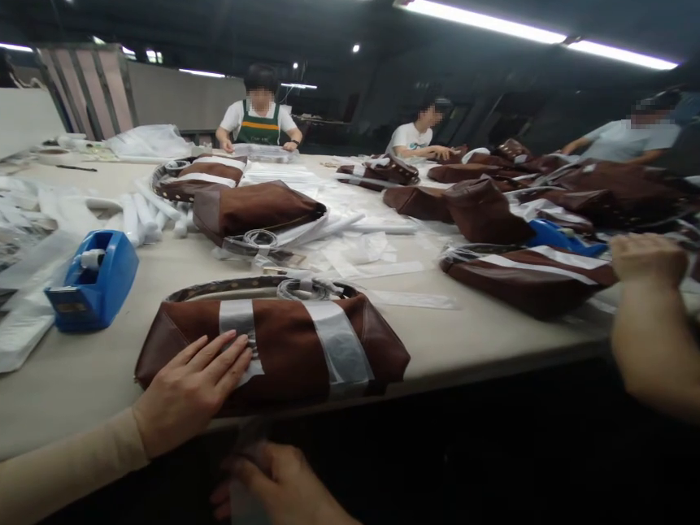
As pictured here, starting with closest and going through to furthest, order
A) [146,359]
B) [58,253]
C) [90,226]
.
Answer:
[146,359] < [58,253] < [90,226]

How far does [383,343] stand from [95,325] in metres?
0.40

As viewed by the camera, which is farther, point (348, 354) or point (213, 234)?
point (213, 234)

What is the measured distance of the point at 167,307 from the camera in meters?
0.31

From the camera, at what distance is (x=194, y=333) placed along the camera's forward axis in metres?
0.29

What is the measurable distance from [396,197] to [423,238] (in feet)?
0.88

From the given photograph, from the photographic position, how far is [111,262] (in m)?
0.33

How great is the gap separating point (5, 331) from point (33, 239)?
0.21 metres

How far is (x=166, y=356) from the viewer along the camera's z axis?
10.42 inches

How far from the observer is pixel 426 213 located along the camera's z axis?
1.02 metres

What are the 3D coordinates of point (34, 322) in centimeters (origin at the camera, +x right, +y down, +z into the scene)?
(-42.8, 11.4, 25.6)

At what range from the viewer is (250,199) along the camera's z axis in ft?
1.85

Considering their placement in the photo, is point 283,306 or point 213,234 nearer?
point 283,306

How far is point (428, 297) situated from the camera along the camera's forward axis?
60.3 centimetres

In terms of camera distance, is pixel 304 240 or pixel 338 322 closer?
pixel 338 322

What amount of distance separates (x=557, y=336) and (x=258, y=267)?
23.04 inches

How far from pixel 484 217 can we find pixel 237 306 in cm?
80.9

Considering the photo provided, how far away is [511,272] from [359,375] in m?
0.46

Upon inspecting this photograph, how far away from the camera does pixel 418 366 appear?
1.441 ft

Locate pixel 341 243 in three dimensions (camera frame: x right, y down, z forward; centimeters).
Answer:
(-2.6, -6.7, 72.0)

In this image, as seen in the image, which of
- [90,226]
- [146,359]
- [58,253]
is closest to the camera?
[146,359]

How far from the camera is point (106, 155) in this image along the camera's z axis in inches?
36.75

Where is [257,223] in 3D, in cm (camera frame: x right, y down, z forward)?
(-20.8, -12.0, 56.0)
